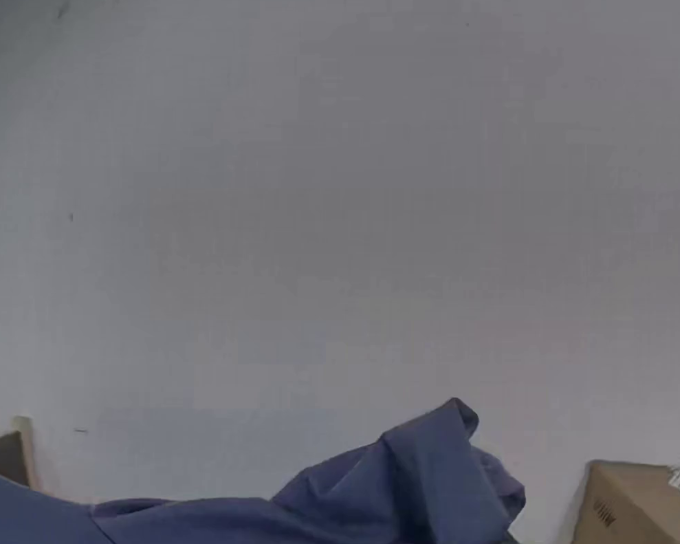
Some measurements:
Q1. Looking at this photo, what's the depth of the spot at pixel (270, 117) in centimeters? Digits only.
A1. 83.8

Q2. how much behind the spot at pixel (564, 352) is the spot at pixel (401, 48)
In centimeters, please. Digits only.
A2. 14.0

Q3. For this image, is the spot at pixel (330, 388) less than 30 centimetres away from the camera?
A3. no

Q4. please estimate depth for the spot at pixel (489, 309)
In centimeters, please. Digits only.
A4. 69.7

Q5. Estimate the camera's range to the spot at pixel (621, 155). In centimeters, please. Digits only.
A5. 66.8

